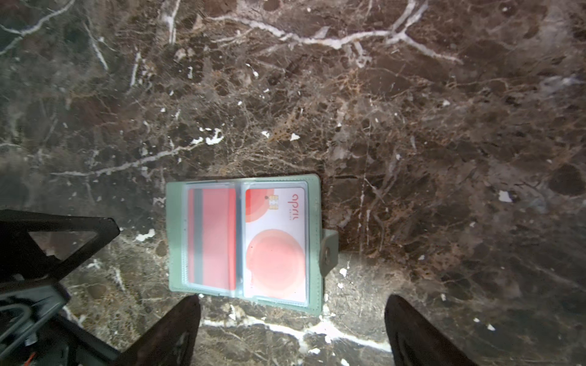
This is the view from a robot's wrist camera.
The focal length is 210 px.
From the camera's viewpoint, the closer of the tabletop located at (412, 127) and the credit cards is the tabletop.
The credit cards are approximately 5.7 centimeters in width.
